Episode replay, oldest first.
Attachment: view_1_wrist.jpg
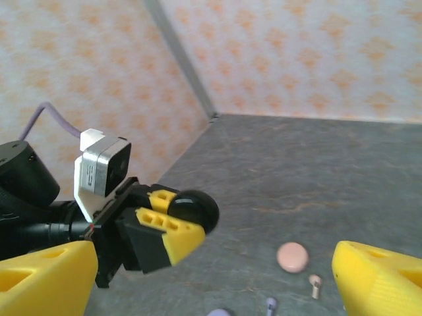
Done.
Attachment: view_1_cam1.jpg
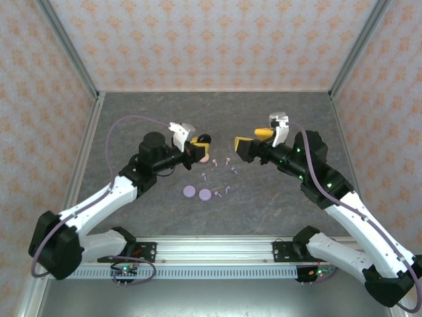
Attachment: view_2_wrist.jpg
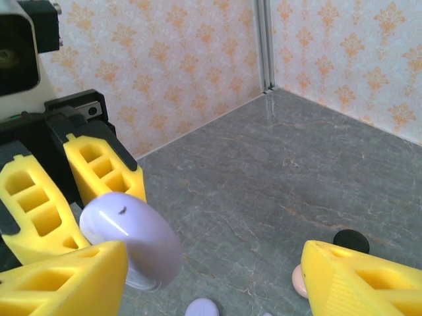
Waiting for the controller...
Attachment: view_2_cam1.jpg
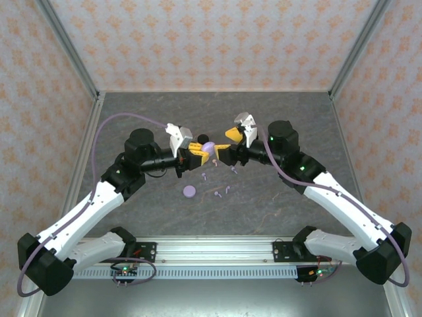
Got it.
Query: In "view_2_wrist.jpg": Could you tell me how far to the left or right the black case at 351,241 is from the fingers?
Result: 20.8 cm to the right to line up with the black case at 351,241.
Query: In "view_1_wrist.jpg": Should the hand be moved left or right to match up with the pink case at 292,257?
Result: Right!
